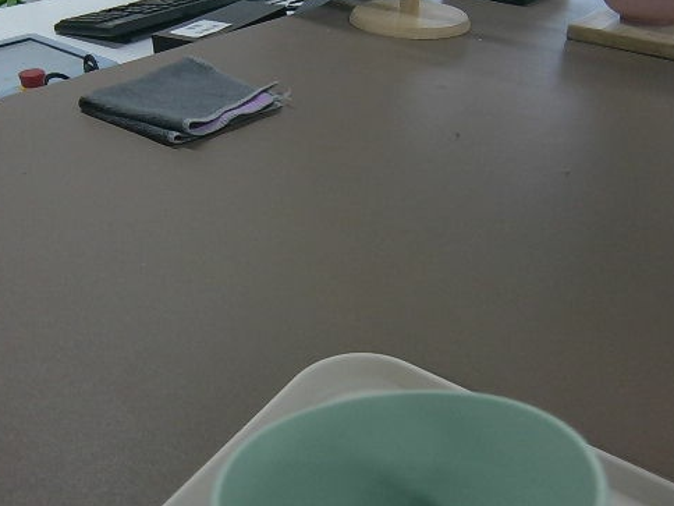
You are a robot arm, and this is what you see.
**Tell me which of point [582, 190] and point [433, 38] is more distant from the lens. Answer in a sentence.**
My answer is point [433, 38].

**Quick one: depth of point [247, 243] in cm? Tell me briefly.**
Approximately 37.7cm.

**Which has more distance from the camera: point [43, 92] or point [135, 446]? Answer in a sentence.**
I'd go with point [43, 92].

